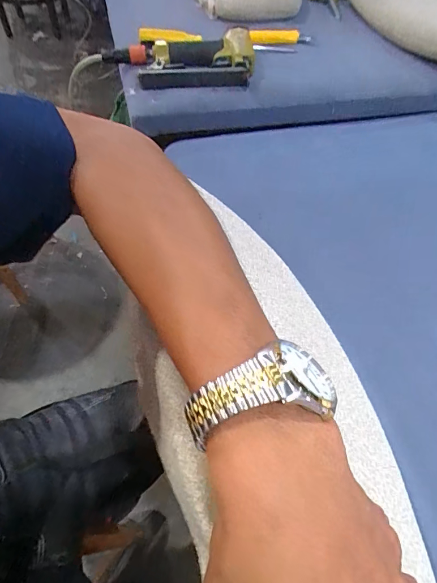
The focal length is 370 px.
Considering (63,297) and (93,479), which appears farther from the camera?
(63,297)

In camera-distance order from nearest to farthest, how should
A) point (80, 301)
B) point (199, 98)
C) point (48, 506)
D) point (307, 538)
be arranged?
point (307, 538) < point (48, 506) < point (199, 98) < point (80, 301)

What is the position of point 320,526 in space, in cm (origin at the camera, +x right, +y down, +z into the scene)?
(3.6, 8.3, 13.2)

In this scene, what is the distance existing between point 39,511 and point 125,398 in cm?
17.1

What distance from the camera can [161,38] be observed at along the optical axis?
0.67 m

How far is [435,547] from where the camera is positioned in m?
0.31

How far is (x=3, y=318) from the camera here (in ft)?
4.13

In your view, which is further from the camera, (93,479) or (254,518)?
(93,479)

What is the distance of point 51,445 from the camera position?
50.7 centimetres

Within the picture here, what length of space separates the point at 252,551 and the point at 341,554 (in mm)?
32

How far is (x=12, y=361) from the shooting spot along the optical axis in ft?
3.96

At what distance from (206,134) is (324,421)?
0.59 meters

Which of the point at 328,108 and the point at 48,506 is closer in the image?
the point at 48,506

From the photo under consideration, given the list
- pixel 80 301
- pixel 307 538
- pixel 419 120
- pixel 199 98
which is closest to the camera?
pixel 307 538

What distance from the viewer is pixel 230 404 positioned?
144mm

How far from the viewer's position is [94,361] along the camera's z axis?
3.890ft

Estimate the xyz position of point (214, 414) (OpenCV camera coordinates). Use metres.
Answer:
(-0.001, 0.047, 0.145)

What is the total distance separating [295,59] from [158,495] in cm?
104.3

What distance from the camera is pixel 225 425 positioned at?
0.14m

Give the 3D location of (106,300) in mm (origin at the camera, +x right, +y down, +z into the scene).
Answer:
(-380, 32, 1268)

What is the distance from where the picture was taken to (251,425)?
142 mm

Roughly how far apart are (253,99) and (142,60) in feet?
0.73

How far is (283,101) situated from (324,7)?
576mm
